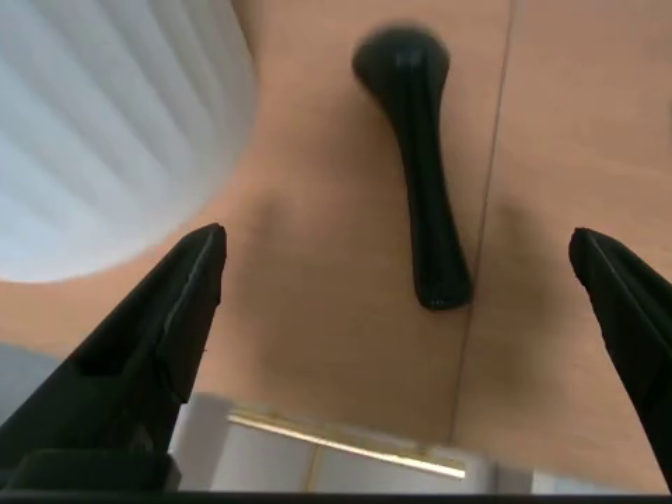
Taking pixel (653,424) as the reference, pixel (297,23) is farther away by 16 centimetres.
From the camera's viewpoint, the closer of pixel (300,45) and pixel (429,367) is pixel (429,367).
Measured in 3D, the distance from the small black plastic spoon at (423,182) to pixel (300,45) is 11 centimetres.
